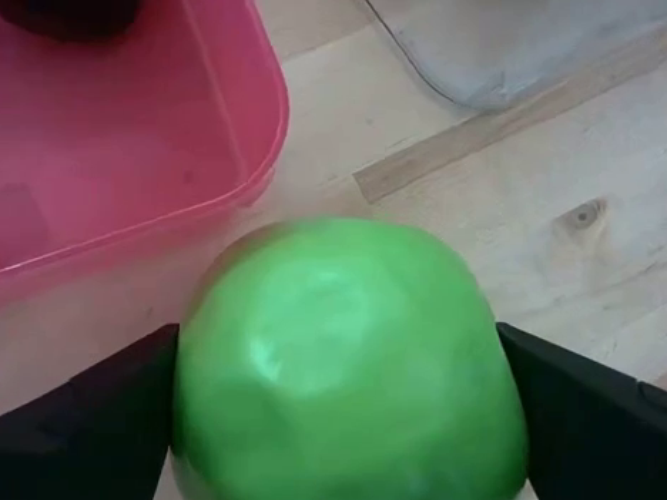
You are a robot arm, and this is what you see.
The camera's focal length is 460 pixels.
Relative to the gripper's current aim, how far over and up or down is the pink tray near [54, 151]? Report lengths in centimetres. Left by 8.8 centimeters, then up by 3.8 centimeters
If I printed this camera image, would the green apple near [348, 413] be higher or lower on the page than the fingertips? Lower
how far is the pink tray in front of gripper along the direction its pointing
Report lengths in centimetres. 5.2 centimeters
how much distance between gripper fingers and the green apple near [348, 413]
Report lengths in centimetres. 3.7 centimeters
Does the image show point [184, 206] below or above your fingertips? Above
